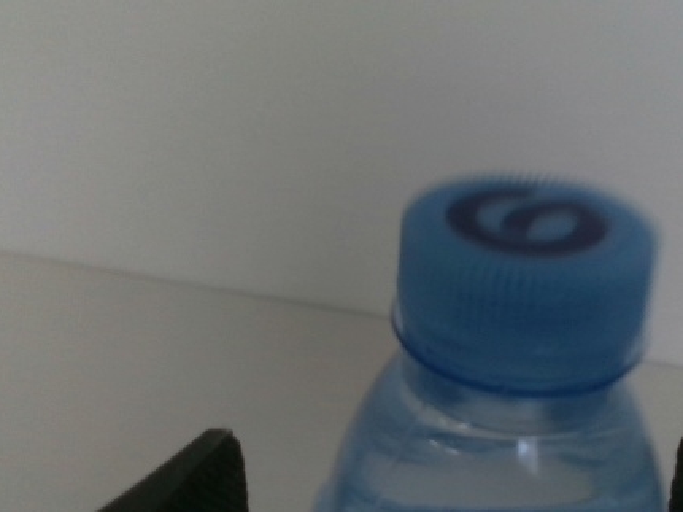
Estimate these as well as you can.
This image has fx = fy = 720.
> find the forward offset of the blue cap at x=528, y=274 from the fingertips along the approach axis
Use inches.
7.6
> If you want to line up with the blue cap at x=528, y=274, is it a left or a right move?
right
